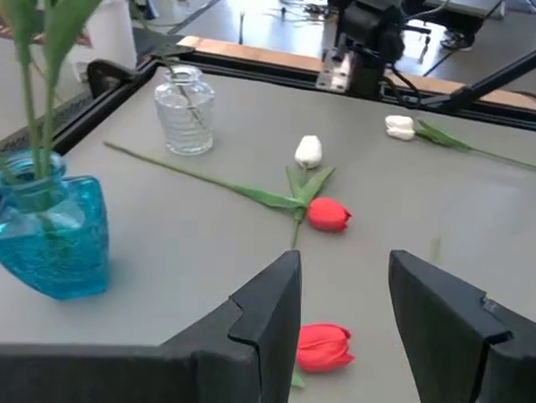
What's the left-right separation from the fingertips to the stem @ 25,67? Close to 7.5 in to the left.
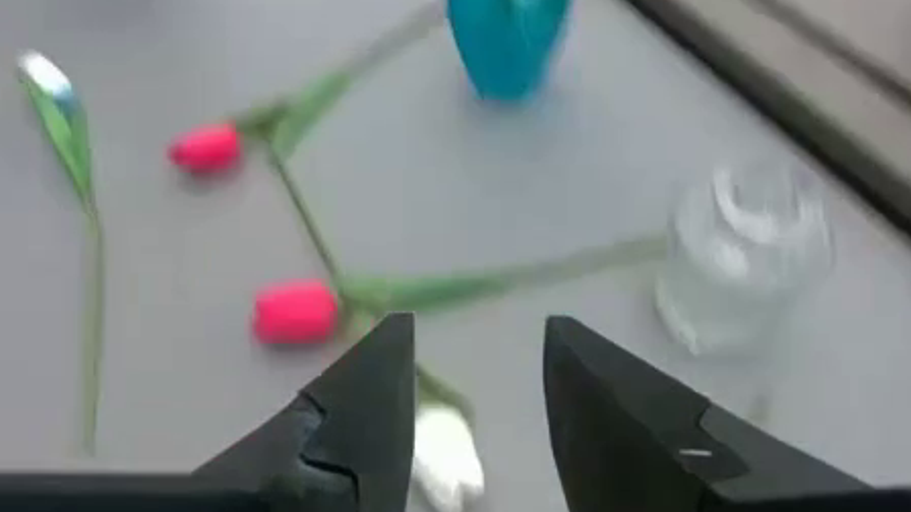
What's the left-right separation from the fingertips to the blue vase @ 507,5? Close to 1.6 in to the right.
